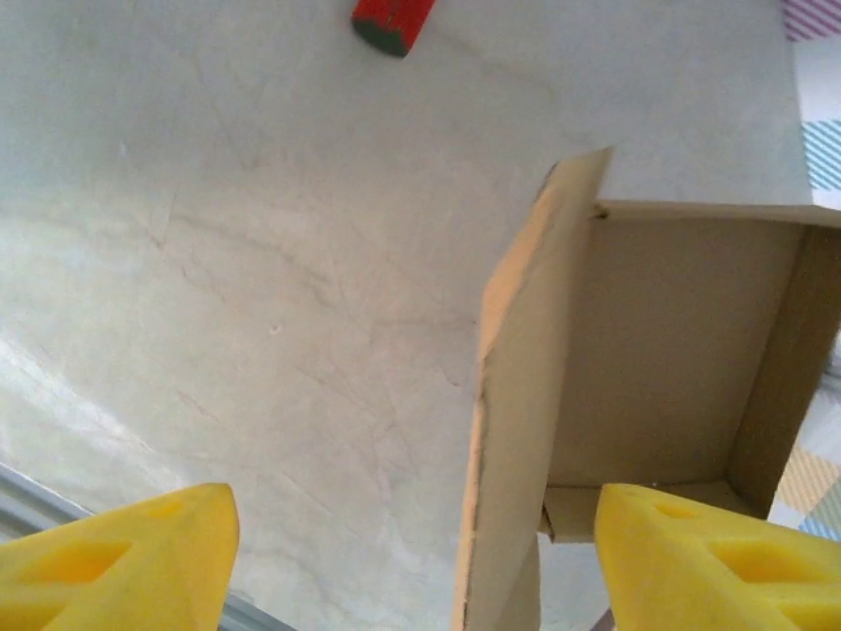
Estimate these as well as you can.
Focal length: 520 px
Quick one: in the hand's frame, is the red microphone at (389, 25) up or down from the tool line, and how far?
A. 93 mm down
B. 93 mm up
B
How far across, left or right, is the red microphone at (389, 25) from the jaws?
13 mm to the left
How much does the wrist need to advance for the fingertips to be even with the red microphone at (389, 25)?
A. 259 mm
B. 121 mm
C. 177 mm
A
